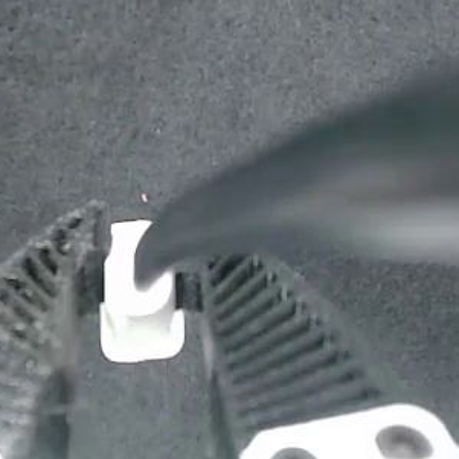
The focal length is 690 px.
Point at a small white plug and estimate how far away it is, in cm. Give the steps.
Position in the image: (138, 311)
Endpoints: (104, 291), (174, 291)
Size in pixels = 174 - 104 = 70 px
True size ≈ 1.2 cm
Distance from the camera = focal length × true size / size in pixels = 690 × 1.2 / 70 = 11.8 cm
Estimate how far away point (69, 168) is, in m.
0.167
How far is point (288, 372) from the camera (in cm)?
9.0
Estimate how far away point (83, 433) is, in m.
0.162
